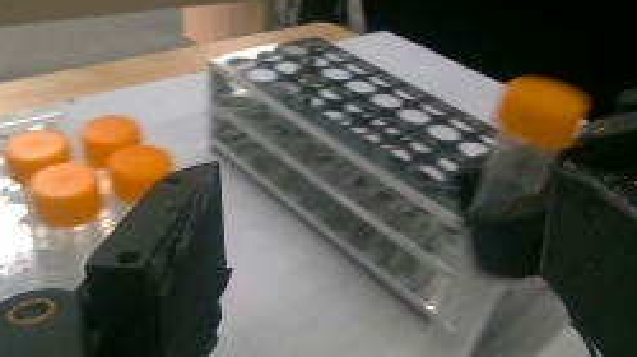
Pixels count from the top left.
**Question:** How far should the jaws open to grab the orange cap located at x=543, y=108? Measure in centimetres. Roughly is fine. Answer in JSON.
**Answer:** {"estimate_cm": 2}

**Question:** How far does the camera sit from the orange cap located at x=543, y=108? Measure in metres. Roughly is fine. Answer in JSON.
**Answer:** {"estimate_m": 0.13}

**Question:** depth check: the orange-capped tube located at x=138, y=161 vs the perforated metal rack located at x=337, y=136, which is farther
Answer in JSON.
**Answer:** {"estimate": "perforated metal rack"}

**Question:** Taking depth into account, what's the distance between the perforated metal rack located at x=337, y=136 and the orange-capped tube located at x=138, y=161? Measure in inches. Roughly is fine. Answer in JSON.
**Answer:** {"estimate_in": 6}

